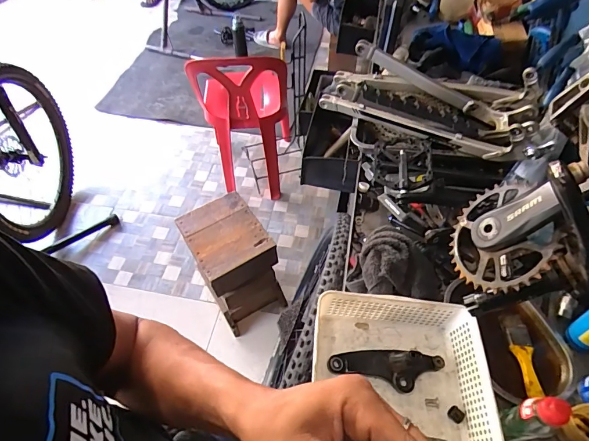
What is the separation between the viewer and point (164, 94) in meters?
2.324

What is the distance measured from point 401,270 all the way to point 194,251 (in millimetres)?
837

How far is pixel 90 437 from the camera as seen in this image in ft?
0.796

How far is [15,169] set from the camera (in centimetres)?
155.3

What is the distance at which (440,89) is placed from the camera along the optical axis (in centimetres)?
83.2

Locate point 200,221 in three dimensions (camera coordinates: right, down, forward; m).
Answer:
(-0.337, 0.005, 1.345)

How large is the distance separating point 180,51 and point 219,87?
103.8 centimetres

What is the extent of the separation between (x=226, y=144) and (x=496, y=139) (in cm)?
117.7

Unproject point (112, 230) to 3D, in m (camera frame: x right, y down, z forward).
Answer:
(-0.873, 0.046, 1.800)

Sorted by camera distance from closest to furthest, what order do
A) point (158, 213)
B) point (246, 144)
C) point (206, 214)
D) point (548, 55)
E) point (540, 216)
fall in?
1. point (540, 216)
2. point (548, 55)
3. point (206, 214)
4. point (158, 213)
5. point (246, 144)

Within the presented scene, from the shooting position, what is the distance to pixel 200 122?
2207 millimetres

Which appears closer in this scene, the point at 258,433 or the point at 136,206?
the point at 258,433

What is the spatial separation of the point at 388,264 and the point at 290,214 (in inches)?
49.64

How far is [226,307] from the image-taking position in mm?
1388

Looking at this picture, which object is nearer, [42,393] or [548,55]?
[42,393]

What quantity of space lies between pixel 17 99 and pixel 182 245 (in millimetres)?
920

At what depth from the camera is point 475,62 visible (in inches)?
38.37

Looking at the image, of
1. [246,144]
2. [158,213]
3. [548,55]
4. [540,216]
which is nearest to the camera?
[540,216]

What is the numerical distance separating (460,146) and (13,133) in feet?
5.317

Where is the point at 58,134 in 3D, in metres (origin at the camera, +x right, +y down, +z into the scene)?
(-1.128, -0.410, 1.792)

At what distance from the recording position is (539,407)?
0.449 meters

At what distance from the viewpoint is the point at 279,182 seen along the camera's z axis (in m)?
1.915

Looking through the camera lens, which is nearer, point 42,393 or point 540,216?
point 42,393
